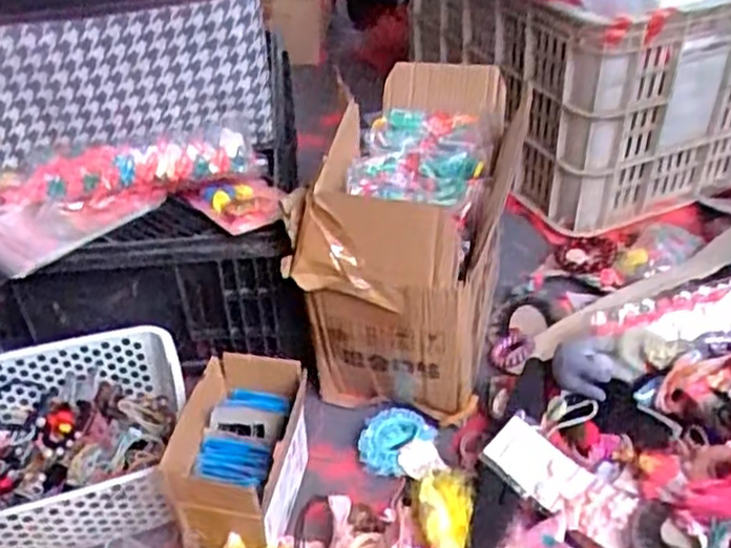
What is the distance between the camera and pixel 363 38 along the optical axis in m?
1.746

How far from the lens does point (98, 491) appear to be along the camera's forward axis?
0.641 metres

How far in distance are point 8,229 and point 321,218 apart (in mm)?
341

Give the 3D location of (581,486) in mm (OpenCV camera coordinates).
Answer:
(194, 192, 687)

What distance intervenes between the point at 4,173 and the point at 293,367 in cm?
39.5

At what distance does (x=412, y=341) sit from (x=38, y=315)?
0.390m

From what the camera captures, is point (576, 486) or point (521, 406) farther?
point (521, 406)

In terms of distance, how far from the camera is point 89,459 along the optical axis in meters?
0.719

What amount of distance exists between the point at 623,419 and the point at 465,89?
0.403 m

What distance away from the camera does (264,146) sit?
0.892 metres

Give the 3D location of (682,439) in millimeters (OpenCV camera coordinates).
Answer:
(287, 150, 692)

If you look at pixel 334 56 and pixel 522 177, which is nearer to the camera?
pixel 522 177

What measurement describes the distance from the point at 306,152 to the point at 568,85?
0.470 meters

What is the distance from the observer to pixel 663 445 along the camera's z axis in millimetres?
702

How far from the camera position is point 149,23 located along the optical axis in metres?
0.786

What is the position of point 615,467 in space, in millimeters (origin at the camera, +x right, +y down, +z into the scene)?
(231, 179, 703)

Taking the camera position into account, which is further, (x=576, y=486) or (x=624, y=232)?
(x=624, y=232)

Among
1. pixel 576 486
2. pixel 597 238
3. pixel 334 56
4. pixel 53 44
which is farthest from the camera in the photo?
pixel 334 56

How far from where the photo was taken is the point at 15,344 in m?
0.796

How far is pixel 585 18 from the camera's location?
0.870 m

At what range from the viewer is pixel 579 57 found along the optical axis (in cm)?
88.7

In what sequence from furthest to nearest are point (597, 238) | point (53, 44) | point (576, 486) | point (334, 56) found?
point (334, 56) → point (597, 238) → point (53, 44) → point (576, 486)

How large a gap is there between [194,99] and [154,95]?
0.042 m
